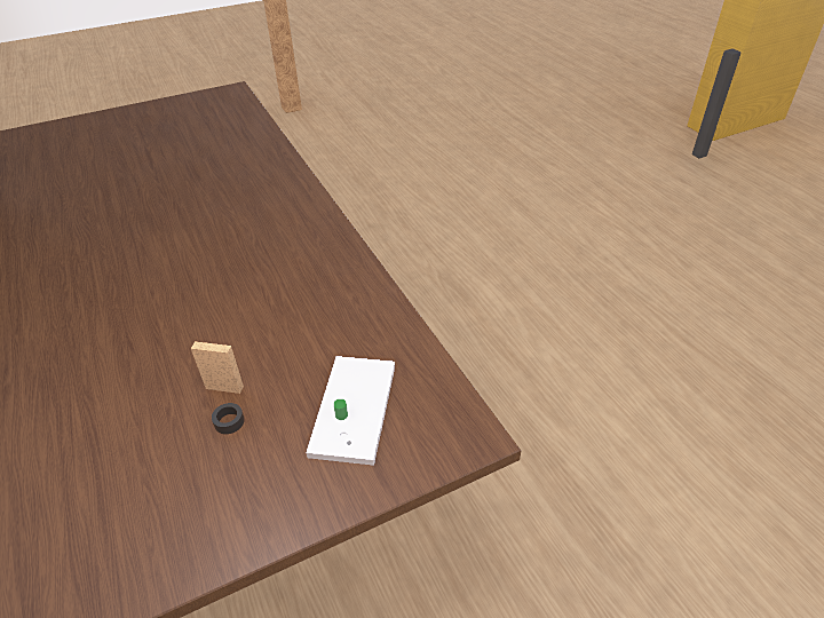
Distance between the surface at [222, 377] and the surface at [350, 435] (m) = 0.24
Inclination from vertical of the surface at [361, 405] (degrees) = 90
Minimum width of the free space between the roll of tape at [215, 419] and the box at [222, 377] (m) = 0.03
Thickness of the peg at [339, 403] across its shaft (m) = 0.02
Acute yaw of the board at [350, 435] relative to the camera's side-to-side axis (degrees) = 82
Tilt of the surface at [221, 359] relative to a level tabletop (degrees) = 90
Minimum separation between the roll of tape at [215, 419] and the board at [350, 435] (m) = 0.12
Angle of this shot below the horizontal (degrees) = 43
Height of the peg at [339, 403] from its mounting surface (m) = 0.03
